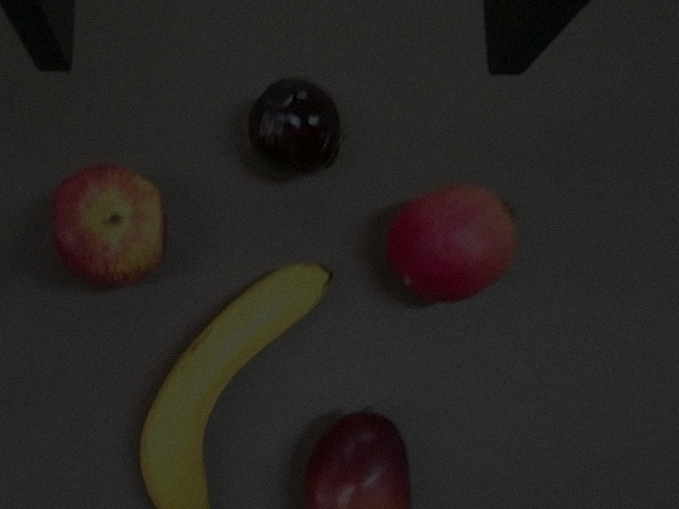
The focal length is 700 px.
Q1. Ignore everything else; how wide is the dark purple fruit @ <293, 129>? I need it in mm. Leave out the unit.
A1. 58

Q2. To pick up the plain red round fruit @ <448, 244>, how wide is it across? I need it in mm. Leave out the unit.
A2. 81

